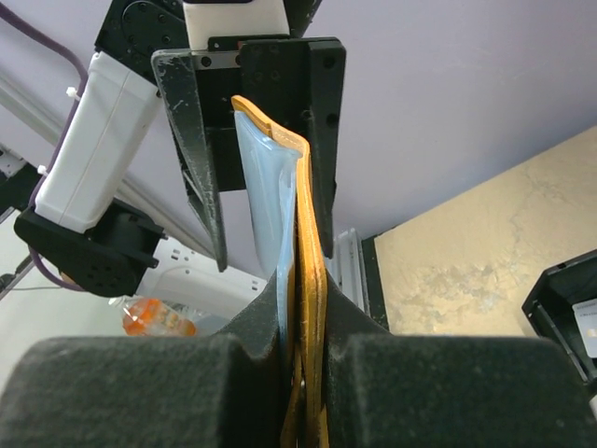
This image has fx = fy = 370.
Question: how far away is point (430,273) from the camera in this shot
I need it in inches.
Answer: 23.1 inches

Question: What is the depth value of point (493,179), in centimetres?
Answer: 63.3 centimetres

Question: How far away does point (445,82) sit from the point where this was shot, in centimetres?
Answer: 57.7 centimetres

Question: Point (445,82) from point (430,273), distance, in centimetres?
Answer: 30.4 centimetres

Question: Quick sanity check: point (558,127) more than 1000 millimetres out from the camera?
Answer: nope

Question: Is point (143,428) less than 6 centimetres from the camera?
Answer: yep

